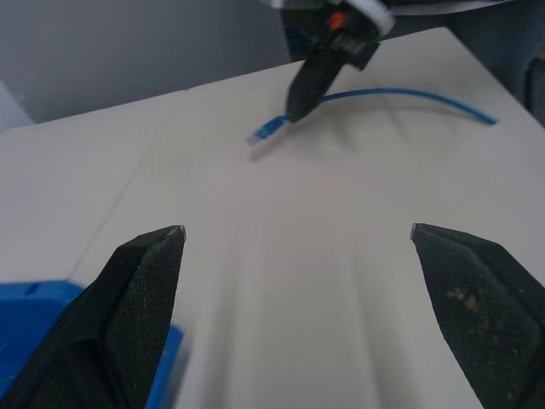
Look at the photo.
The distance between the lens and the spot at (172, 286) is nine centimetres.
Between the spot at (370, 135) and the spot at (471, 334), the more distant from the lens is the spot at (370, 135).
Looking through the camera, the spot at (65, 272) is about thirty-one centimetres away.
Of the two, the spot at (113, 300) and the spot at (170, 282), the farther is the spot at (170, 282).
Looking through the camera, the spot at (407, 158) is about twenty-nine centimetres away.
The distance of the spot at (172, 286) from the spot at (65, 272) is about twenty-seven centimetres.
